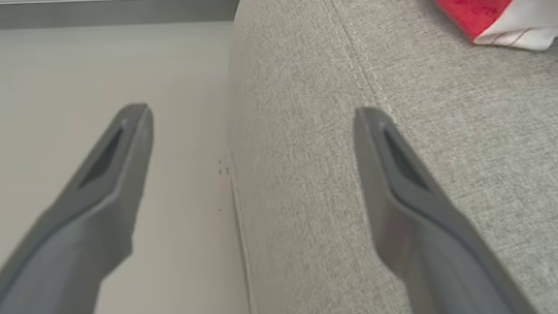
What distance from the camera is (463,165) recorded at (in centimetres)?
19.6

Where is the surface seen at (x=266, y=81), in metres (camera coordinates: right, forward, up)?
(-0.007, 0.291, 0.044)

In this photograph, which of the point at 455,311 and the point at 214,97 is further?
the point at 214,97

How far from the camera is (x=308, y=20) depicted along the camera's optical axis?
0.269 metres

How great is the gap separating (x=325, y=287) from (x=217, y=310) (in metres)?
0.276

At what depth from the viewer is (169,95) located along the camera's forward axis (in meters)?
0.614

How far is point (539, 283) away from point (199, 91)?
19.78 inches

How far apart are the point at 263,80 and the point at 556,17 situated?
15.2 centimetres

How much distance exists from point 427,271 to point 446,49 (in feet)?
0.542

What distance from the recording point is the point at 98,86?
0.612m

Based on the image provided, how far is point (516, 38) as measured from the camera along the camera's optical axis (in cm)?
21.4

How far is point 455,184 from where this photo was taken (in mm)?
194

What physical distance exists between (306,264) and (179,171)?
34.2cm

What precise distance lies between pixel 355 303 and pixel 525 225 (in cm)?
6.7

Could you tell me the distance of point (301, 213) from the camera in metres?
0.243

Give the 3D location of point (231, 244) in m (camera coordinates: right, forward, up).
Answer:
(-0.047, 0.512, -0.084)

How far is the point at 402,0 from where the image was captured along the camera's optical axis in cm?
24.6

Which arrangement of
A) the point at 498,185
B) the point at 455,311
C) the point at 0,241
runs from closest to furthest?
the point at 455,311 < the point at 498,185 < the point at 0,241

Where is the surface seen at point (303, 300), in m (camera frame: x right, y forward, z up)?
(0.010, 0.237, -0.062)

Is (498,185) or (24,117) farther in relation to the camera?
(24,117)

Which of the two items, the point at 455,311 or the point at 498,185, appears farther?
the point at 498,185

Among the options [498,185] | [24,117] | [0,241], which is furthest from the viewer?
[24,117]

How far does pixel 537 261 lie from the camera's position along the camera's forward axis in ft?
0.567
